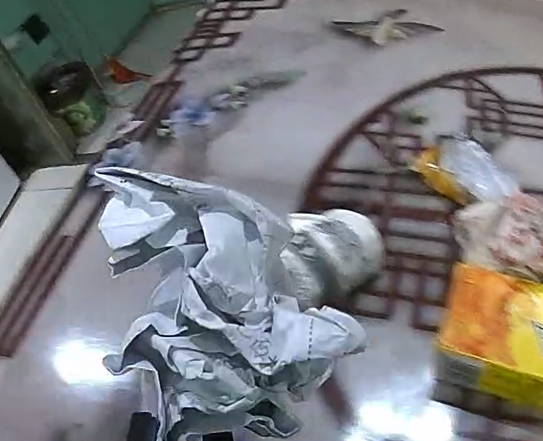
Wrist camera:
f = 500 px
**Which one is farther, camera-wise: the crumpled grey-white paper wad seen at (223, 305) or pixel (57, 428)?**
pixel (57, 428)

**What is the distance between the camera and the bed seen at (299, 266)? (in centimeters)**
This photo doesn't show any bed.

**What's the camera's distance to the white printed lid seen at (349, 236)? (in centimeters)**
I'd need a view that shows the white printed lid, and this one doesn't.

